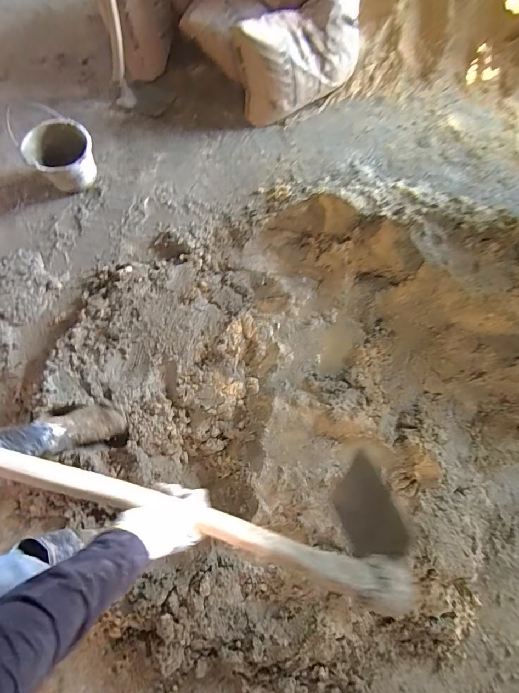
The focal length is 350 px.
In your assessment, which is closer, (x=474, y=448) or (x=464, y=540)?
(x=464, y=540)

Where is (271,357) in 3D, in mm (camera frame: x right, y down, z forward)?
(38, 36, 1134)

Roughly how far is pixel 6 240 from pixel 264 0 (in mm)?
1393

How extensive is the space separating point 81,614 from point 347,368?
913 millimetres

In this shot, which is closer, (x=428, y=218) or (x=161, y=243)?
(x=428, y=218)

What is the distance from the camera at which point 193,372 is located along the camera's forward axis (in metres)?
1.13

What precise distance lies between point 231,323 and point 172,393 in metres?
0.30

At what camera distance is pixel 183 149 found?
1.50 metres

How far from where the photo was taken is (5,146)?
4.855ft

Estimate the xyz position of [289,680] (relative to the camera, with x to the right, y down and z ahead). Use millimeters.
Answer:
(75, 836, 887)

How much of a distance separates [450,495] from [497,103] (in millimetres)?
1706

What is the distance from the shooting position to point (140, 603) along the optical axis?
0.90 metres

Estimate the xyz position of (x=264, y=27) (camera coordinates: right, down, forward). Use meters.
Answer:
(0.020, -1.198, 1.329)

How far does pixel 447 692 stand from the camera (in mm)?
914

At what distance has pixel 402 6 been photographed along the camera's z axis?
1.51m

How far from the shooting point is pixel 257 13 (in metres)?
1.38

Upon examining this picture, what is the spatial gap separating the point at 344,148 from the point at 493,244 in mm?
742

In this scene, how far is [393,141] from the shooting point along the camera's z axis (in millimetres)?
1504

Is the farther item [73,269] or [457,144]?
[457,144]

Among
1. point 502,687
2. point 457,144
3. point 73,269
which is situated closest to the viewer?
point 502,687

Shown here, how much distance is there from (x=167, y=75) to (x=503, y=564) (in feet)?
7.30

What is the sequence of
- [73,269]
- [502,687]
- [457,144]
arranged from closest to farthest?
[502,687]
[73,269]
[457,144]

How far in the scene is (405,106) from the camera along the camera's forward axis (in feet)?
5.17
